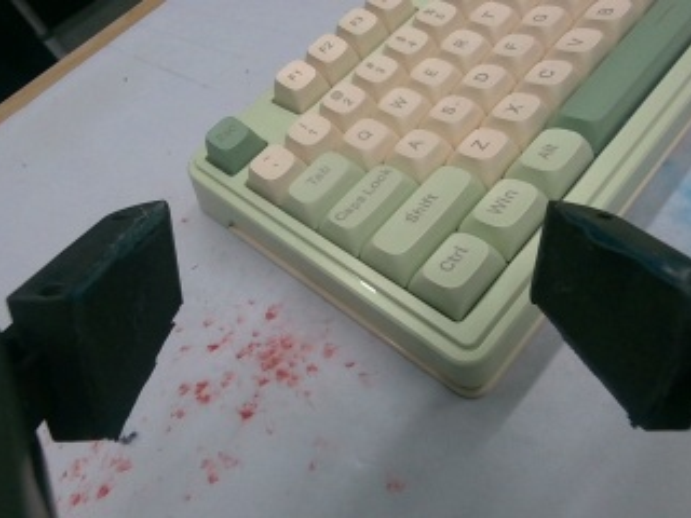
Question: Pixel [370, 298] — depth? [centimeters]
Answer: Approximately 13.7 cm.

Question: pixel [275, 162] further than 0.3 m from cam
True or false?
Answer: False.

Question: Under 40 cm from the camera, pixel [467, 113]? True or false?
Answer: True.

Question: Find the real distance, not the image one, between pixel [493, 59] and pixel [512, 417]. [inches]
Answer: Approximately 4.9 in.

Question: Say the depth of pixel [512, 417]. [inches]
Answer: Approximately 5.1 in.

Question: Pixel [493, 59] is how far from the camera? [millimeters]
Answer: Approximately 173 mm.

